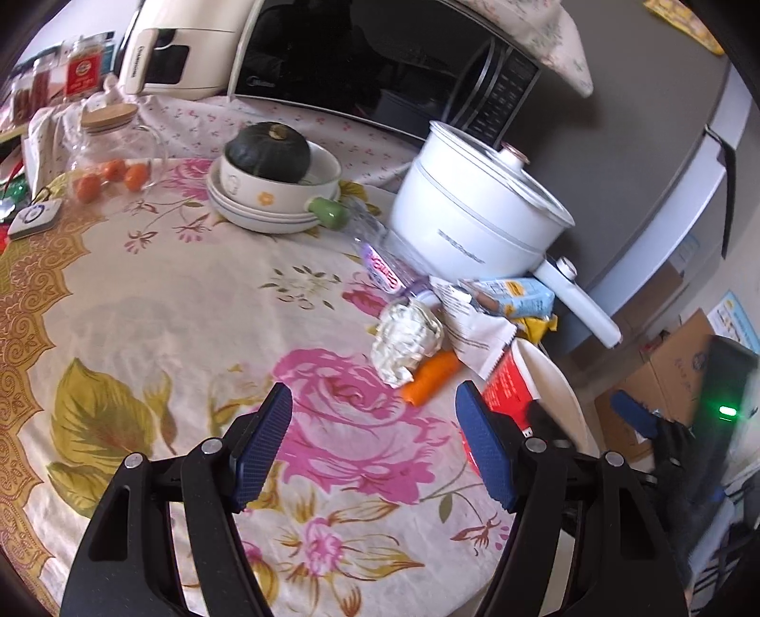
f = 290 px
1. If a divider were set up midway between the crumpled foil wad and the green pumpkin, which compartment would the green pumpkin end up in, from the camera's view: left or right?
left
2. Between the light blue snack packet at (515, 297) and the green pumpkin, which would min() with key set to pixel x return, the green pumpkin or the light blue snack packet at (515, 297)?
the green pumpkin
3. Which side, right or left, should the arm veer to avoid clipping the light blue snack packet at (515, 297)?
left
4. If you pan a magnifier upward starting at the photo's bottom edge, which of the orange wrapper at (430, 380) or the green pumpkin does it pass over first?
the orange wrapper
